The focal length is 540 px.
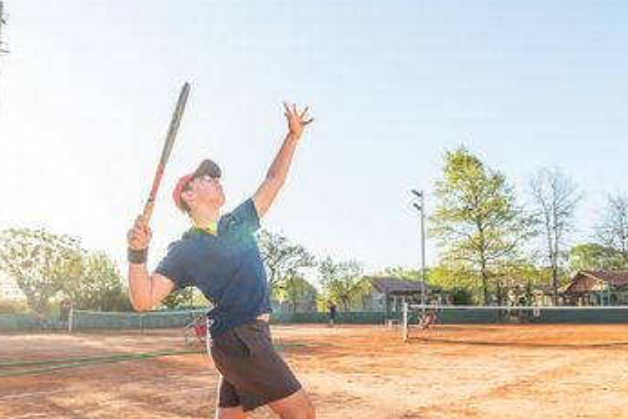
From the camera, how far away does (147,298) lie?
3.10 m

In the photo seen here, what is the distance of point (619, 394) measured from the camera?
23.5 ft

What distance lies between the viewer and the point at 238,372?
10.2ft

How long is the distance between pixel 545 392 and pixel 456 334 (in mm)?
17652

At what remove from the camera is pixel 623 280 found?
182 feet

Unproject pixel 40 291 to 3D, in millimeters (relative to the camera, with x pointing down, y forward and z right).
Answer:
(9242, 60061, -28542)

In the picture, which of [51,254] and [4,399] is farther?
[51,254]

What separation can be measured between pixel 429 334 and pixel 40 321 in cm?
3041

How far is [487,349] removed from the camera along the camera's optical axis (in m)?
16.2

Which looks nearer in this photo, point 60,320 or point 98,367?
point 98,367

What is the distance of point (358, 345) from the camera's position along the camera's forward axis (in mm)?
19656

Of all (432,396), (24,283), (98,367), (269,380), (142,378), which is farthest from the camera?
(24,283)

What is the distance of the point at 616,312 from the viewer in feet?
117

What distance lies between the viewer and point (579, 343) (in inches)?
706

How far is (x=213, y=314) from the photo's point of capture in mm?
3200

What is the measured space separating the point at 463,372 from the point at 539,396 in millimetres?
2999

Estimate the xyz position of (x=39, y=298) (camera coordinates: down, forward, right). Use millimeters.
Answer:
(9951, 59648, -28566)

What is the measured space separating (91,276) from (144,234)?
60167 millimetres

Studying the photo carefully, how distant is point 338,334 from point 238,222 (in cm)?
2783

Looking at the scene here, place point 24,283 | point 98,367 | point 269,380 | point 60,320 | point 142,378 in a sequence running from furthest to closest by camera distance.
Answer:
1. point 24,283
2. point 60,320
3. point 98,367
4. point 142,378
5. point 269,380

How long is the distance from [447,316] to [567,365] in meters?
40.6

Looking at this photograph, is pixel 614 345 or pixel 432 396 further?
pixel 614 345

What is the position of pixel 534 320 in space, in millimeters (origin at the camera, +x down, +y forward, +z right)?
(8379, 37894, 16419)
